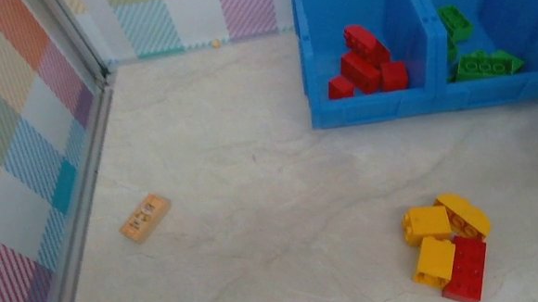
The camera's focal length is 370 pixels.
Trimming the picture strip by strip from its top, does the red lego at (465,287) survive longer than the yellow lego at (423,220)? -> yes
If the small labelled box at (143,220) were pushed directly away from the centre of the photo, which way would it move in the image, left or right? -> left
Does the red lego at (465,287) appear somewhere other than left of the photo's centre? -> yes
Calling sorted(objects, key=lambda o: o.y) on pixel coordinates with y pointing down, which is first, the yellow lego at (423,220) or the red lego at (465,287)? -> the yellow lego
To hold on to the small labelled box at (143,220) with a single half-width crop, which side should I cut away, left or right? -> right
